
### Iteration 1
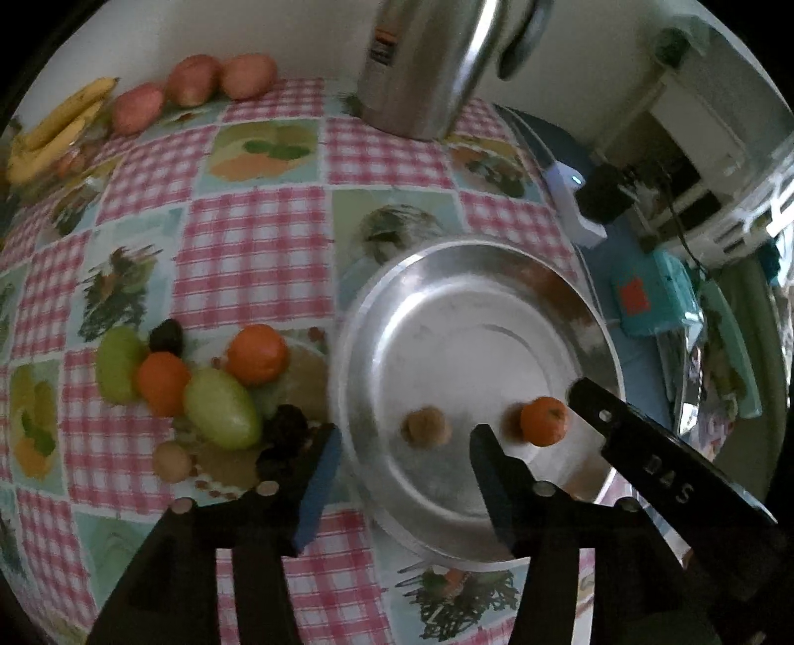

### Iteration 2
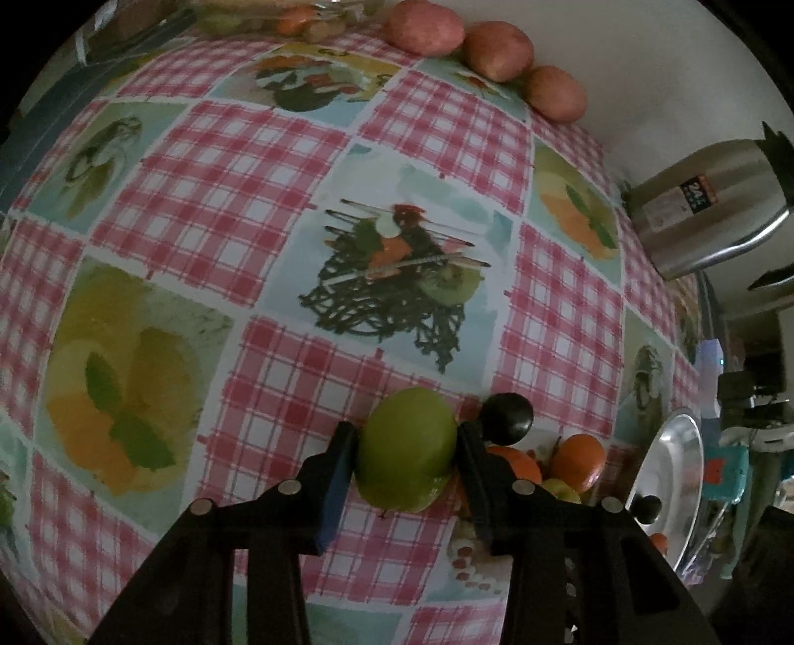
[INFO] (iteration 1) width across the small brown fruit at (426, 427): 1.2 inches
